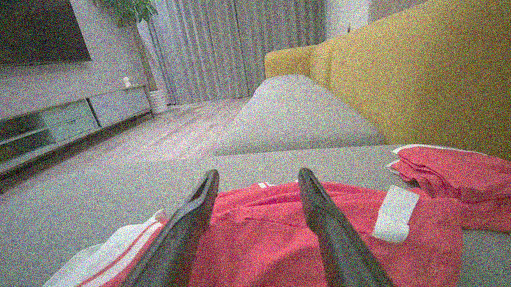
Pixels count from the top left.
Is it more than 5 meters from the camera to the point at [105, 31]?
No
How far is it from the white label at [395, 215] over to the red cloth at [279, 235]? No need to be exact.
0.1 meters
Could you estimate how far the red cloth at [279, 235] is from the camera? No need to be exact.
0.2 meters
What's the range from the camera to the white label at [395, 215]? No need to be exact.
0.2 meters
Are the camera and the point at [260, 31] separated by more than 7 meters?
No
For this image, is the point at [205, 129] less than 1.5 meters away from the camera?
No
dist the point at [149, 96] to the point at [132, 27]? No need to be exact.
1.0 meters
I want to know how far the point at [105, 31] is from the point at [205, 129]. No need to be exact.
2.2 meters
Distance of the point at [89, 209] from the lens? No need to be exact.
0.3 meters
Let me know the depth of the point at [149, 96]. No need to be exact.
2.9 meters
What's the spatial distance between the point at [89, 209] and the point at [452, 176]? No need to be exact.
0.5 meters
